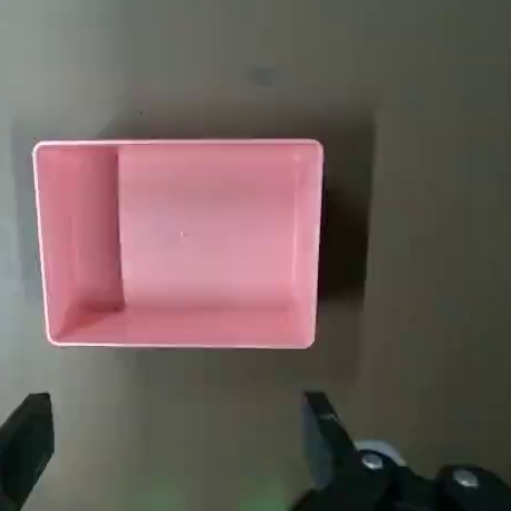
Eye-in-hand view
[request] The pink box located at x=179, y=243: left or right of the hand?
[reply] Left!
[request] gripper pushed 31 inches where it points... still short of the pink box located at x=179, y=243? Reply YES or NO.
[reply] NO
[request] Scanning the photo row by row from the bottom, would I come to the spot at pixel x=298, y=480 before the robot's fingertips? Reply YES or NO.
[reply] YES
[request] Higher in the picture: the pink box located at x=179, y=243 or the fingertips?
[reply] The pink box located at x=179, y=243
